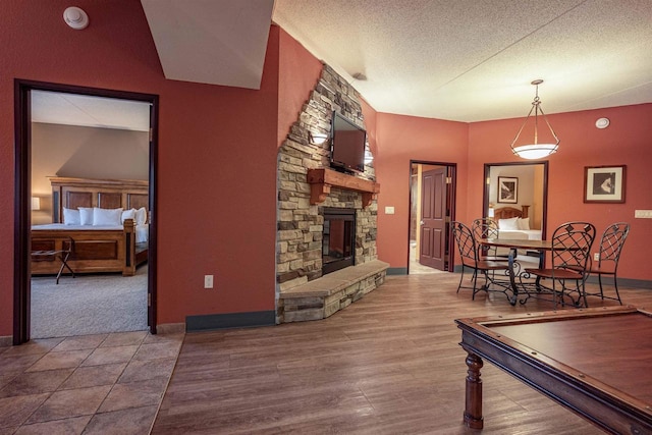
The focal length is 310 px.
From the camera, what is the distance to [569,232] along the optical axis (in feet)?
11.8

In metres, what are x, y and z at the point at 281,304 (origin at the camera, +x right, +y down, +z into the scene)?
(-0.41, 0.81, 2.93)

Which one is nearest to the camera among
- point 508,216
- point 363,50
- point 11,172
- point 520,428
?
point 520,428

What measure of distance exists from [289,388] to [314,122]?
253 centimetres

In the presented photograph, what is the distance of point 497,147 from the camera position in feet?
18.3

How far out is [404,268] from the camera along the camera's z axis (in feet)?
17.7

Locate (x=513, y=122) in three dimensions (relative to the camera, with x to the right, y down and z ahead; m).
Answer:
(3.28, -1.65, 5.47)

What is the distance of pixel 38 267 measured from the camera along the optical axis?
179 inches

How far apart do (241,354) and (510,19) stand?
141 inches

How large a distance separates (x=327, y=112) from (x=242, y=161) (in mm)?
1332

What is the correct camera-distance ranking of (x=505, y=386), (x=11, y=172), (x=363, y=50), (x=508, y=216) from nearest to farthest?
(x=505, y=386) → (x=11, y=172) → (x=363, y=50) → (x=508, y=216)

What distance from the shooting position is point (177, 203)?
105 inches

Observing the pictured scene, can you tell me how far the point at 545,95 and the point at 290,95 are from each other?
3.79 metres

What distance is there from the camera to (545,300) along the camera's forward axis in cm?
402

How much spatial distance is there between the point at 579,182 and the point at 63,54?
674 cm

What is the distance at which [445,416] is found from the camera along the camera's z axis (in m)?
1.67

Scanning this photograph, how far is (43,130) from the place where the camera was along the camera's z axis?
6.30 metres

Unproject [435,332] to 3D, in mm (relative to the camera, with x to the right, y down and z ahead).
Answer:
(991, 1042, 2838)

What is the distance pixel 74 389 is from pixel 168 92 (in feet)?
7.28

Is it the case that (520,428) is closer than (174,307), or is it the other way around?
(520,428)

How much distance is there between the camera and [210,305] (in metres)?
2.76

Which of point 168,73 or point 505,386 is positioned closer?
point 505,386

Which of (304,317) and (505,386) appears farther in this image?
(304,317)
